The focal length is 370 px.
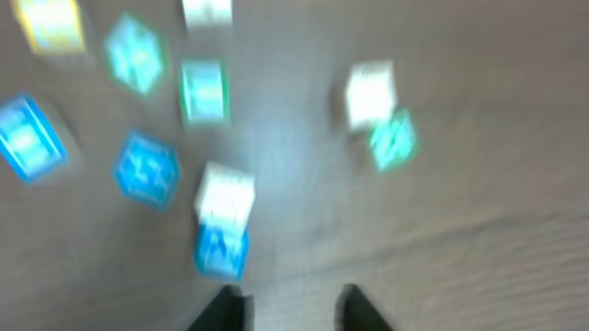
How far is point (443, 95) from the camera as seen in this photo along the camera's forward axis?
30.9 centimetres

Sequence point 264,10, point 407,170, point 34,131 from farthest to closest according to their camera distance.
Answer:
1. point 407,170
2. point 264,10
3. point 34,131

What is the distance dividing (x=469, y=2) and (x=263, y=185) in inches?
9.31

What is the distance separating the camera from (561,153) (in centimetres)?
33.4

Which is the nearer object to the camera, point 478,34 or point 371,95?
point 371,95

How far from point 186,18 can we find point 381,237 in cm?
22.3

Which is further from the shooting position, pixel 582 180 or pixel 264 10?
pixel 582 180

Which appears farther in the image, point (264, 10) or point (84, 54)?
point (264, 10)

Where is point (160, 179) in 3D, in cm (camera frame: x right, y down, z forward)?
(-8.9, 0.9, 23.8)

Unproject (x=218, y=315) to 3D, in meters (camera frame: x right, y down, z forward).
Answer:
(-0.016, 0.032, 0.075)

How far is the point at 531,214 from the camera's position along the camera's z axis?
32.3cm

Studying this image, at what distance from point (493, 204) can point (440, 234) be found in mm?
56

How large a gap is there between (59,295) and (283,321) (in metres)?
0.157

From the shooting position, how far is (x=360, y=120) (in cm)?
26.0

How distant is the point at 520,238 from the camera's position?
320 mm

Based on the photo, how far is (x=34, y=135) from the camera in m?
0.211

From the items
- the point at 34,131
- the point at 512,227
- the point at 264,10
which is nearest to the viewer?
the point at 34,131

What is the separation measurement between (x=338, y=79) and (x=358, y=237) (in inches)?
4.91

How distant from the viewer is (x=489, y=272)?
0.312 meters

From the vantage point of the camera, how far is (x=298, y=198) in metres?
0.277

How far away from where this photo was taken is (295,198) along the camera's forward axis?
0.907ft

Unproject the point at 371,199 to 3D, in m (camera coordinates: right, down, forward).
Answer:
(0.060, 0.027, 0.290)

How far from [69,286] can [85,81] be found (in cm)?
14.2
